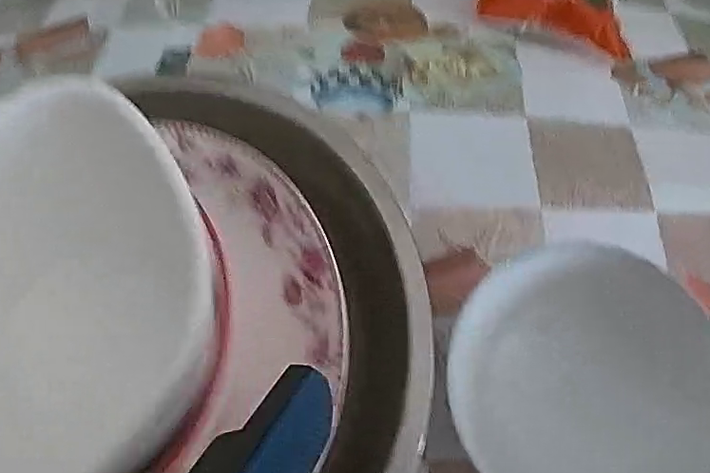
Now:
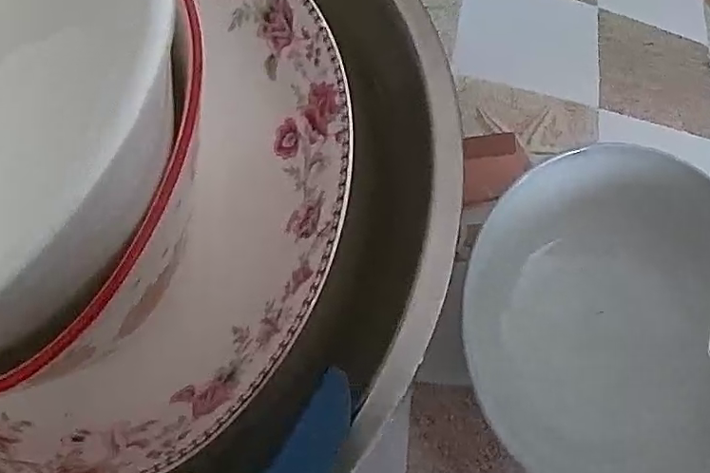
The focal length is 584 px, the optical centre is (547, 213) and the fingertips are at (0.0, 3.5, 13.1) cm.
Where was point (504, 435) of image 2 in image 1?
out of view
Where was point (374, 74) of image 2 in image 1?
[348, 222]
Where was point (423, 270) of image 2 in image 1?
[411, 379]
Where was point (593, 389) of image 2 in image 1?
[573, 441]
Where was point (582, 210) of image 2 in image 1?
[538, 301]
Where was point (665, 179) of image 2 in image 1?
[597, 264]
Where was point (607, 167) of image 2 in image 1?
[546, 265]
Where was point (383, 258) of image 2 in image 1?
[380, 375]
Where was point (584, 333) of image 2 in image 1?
[560, 396]
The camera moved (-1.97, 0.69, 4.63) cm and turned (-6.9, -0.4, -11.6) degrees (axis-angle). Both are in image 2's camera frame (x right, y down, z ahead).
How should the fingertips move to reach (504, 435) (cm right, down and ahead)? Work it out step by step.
In image 1: out of view, so can't triangulate
Depth by eye ≈ 14.0 cm
Right of the camera ≈ -1.1 cm
Down from the camera ≈ 5.6 cm
Offset = (right, down, depth) - fingertips = (-1.1, 5.6, 14.0) - (0.0, 3.5, 13.1) = (-1.1, 2.1, 0.9) cm
Is that point where the fingertips would close? no
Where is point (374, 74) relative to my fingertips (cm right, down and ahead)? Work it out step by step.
In image 1: (348, 222)
Lens distortion: too large to triangulate
Depth by eye ≈ 15.5 cm
Right of the camera ≈ -4.8 cm
Down from the camera ≈ -3.9 cm
Offset = (right, down, depth) - fingertips = (-4.8, -3.9, 15.5) - (0.0, 3.5, 13.1) = (-4.8, -7.4, 2.4) cm
Is that point where the fingertips would close? no
